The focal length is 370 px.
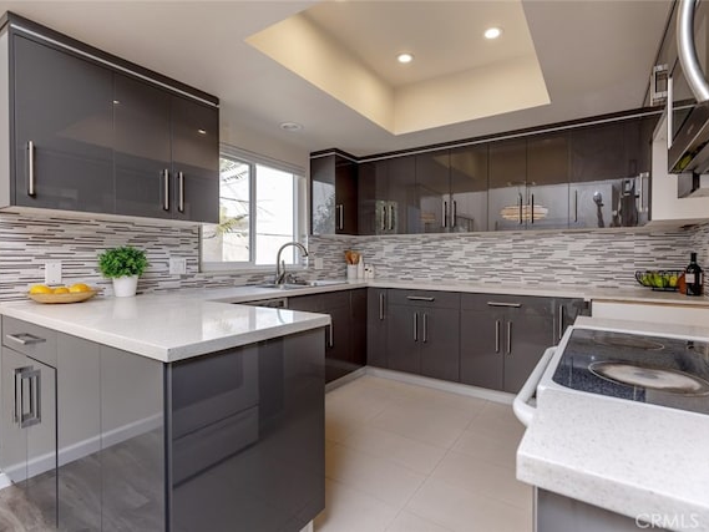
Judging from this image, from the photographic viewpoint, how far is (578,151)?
2.80 meters

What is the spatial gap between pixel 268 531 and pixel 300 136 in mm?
2827

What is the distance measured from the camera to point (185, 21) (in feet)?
5.57

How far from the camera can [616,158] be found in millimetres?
2664

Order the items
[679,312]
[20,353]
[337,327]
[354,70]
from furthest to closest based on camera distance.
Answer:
[337,327] → [354,70] → [679,312] → [20,353]

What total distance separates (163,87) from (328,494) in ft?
7.84

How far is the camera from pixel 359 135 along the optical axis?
318 centimetres

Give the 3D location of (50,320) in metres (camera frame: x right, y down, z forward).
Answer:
(-1.19, 0.21, 1.47)

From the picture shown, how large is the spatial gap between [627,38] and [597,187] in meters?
1.25

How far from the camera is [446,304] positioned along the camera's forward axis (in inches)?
123

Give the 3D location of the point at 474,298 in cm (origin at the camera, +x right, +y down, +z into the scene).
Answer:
(98, 27, 299)

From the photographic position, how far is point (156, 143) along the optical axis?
212 centimetres

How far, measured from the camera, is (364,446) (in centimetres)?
226

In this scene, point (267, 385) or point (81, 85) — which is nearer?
point (267, 385)

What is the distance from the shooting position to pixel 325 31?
2.38m

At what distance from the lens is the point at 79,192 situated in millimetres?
1825

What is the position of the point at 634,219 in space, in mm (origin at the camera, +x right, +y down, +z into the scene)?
(2027, -333, 2597)

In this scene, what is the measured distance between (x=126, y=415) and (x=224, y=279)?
1.85m

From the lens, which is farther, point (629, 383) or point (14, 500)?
point (14, 500)

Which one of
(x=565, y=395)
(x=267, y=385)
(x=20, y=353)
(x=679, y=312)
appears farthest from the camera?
(x=679, y=312)

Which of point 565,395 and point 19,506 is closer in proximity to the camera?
point 565,395

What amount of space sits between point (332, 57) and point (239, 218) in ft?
4.72

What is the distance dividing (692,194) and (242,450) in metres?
1.62
